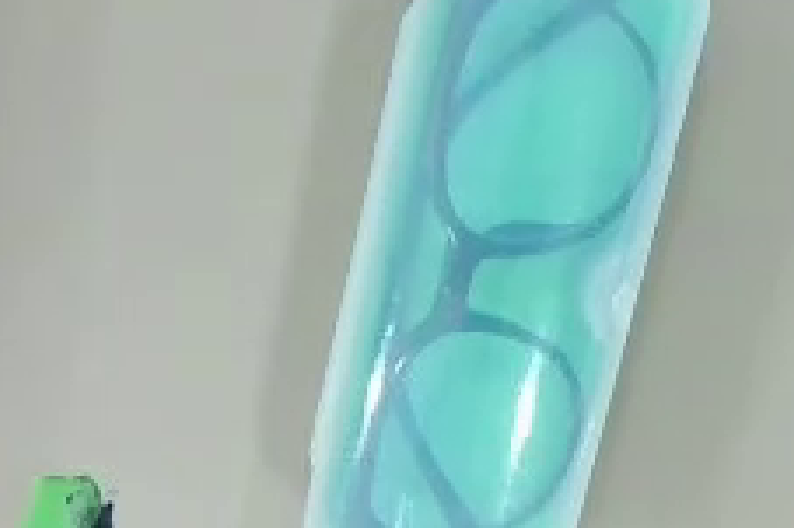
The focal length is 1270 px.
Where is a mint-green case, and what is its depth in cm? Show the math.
Pixel: (508, 264)
Edge pixels: (357, 225), (639, 295)
Size in the image = sqrt((639 - 357)^2 + (295 - 225)^2) = 291 px
Real size ≈ 6.2 cm
Distance = focal length * real size / size in the image = 1270 * 6.2 / 291 = 27.1 cm
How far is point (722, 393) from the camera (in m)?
0.30
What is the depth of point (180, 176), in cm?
27.7
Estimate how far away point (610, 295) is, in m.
0.27
